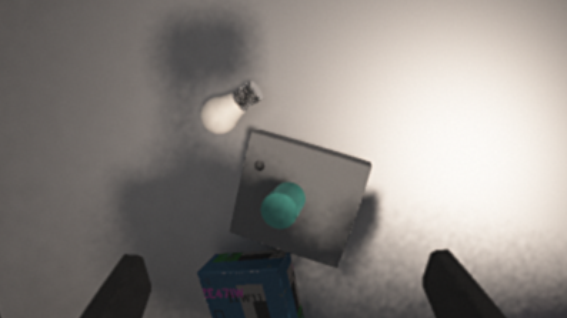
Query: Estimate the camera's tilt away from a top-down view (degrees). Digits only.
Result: 16
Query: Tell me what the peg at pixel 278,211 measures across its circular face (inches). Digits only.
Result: 0.7
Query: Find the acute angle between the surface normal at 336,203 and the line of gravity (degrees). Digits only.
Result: 0
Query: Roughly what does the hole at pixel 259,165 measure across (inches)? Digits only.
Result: 0.2
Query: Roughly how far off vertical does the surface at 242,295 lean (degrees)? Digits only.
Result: 90
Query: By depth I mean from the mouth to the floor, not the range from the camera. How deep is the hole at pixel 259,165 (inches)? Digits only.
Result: 0.2
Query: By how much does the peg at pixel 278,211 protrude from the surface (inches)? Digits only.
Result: 0.9
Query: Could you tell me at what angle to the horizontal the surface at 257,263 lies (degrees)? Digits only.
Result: 89
